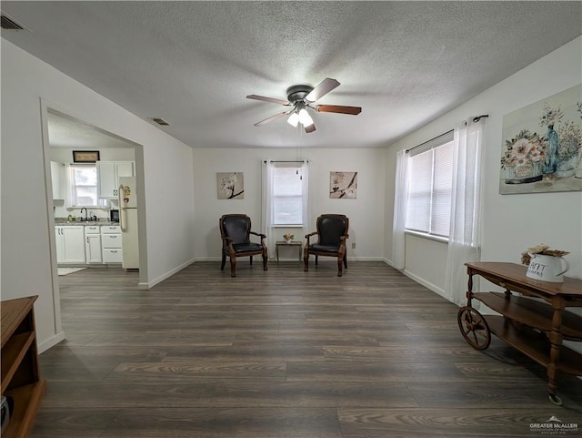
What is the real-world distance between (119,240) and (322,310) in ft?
13.5

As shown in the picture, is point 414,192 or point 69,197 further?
point 69,197

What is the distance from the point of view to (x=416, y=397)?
1384 millimetres

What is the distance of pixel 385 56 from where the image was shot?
1751 millimetres

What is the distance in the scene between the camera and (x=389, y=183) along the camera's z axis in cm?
455

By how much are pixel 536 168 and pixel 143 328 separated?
12.3ft

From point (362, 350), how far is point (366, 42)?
234 cm

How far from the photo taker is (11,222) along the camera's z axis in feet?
5.29

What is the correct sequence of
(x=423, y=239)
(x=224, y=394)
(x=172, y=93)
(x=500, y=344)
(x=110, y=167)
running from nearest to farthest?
(x=224, y=394)
(x=500, y=344)
(x=172, y=93)
(x=423, y=239)
(x=110, y=167)

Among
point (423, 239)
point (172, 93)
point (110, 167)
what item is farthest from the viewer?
point (110, 167)

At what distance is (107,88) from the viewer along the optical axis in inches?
88.7

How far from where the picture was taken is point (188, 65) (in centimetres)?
186

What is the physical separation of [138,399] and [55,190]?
17.4 ft

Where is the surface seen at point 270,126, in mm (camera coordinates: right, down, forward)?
(-303, -1375, 3311)

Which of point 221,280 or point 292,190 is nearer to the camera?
point 221,280

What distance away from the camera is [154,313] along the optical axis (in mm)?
2479

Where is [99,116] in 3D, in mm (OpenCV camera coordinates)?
(-2049, -1100, 2391)

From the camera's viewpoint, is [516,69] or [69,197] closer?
[516,69]

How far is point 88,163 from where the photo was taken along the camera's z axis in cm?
466

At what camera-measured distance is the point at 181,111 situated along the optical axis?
2.79 meters

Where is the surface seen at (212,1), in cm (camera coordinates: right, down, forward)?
(-45, -125, 128)

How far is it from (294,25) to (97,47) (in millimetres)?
1467

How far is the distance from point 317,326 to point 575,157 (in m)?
2.37
